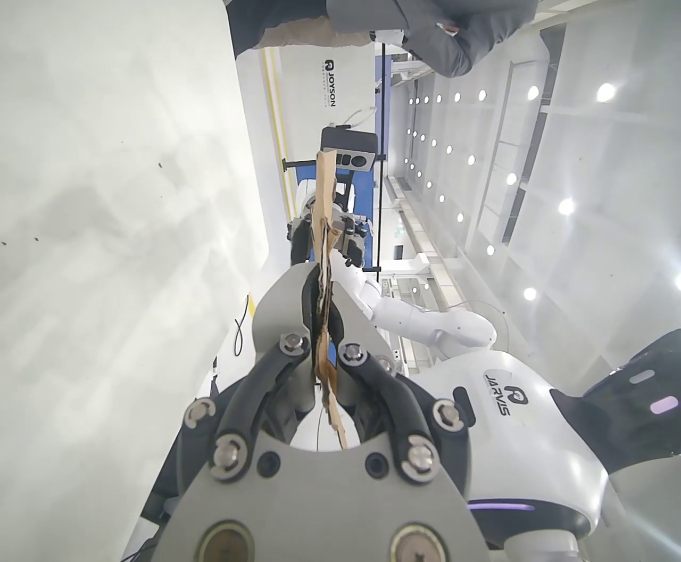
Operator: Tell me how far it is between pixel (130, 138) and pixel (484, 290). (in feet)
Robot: 21.5 feet
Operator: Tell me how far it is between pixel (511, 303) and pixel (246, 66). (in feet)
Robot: 18.8 feet
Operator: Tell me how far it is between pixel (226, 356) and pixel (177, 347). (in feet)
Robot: 4.5 feet
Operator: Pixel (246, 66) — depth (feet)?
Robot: 6.6 feet
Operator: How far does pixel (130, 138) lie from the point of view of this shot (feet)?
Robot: 0.9 feet
